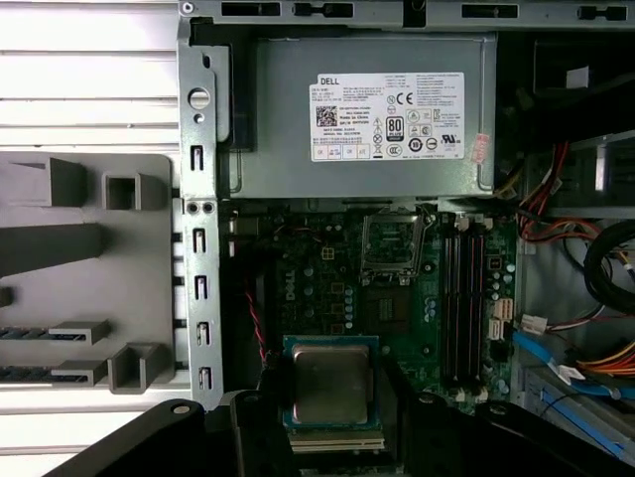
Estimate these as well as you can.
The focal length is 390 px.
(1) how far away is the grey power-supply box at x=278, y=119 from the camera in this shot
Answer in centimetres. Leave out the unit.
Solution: 19.4
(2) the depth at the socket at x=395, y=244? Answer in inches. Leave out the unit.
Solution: 13.5
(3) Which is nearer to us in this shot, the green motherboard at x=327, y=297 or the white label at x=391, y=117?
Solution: white label
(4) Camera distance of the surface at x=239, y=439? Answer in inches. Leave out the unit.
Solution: 3.6
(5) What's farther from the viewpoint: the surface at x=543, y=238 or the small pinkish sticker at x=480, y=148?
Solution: surface at x=543, y=238
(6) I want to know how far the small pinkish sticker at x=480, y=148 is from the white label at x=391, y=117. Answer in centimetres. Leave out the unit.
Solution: 4.8
